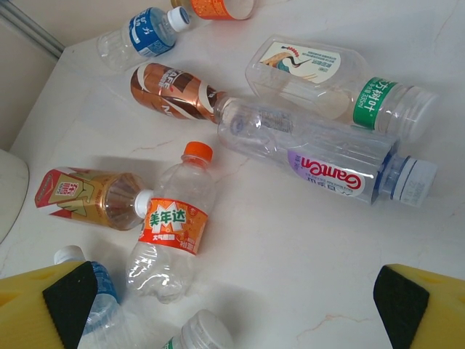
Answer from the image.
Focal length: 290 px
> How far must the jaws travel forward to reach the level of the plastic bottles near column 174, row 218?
0.140 m or so.
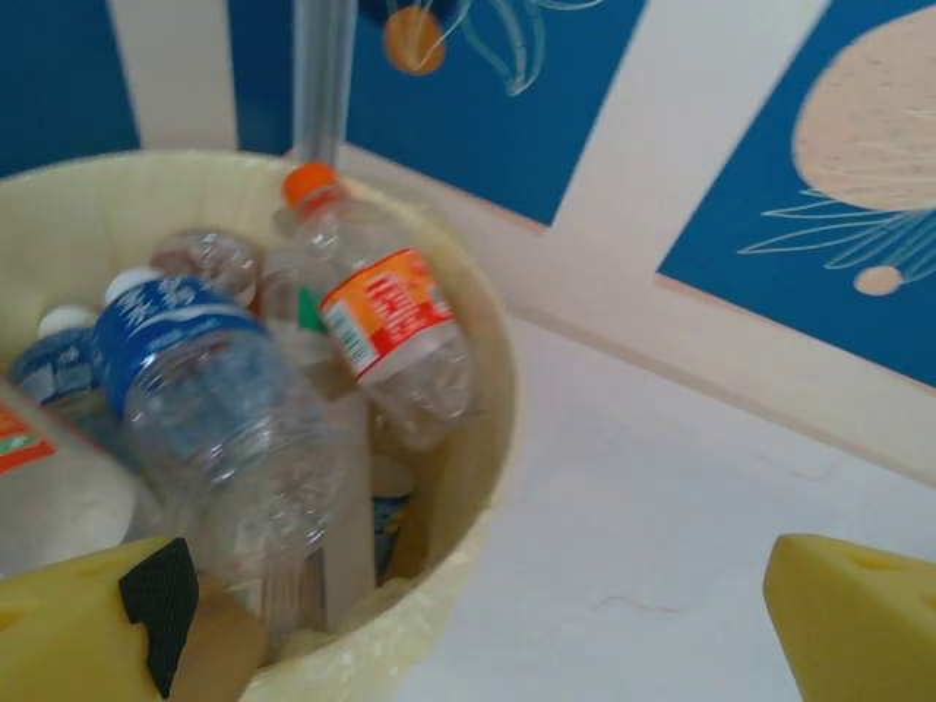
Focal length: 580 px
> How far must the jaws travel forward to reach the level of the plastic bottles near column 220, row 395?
0.115 m or so.
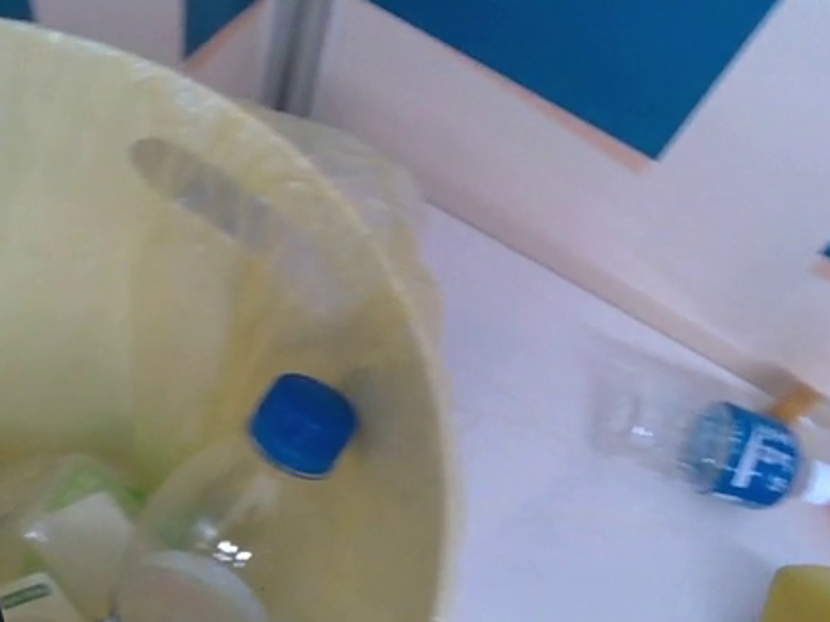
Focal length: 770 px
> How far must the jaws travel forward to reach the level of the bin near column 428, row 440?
0.088 m or so.
